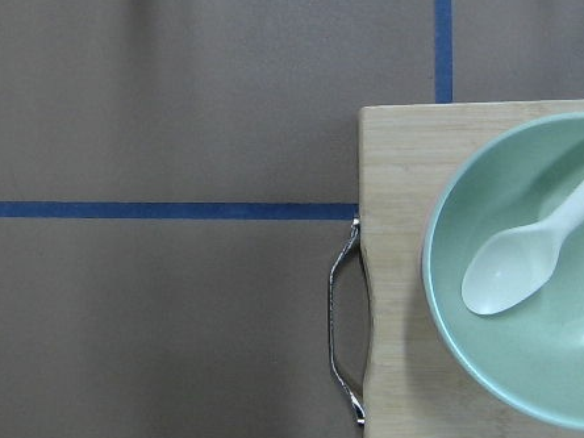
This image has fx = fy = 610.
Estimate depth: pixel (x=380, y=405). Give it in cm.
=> 34.2 cm.
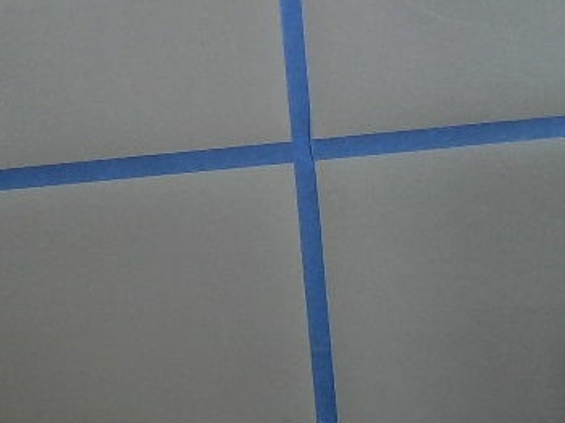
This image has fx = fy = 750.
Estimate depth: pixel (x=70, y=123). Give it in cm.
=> 34.9 cm.
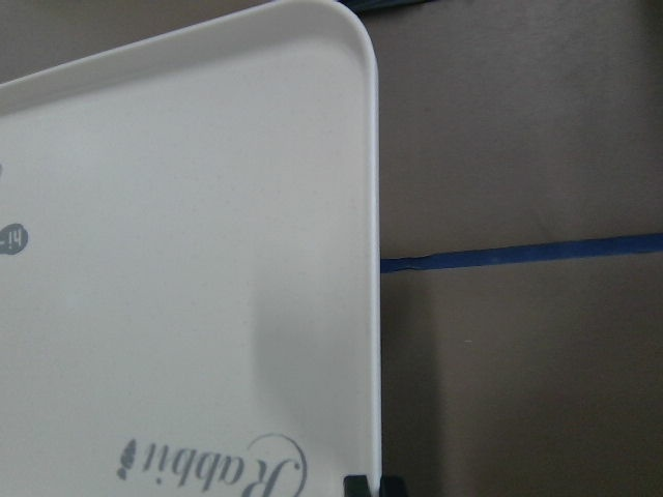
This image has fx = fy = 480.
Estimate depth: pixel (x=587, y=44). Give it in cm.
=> 28.2 cm.
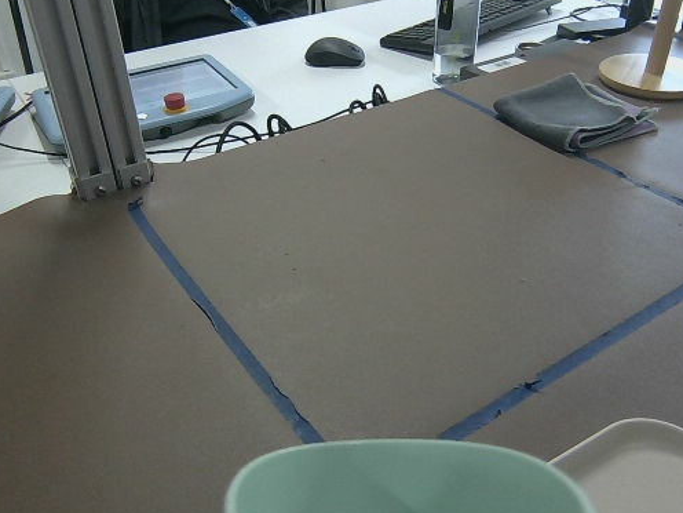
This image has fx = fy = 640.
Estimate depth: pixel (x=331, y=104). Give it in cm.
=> 99.4 cm.
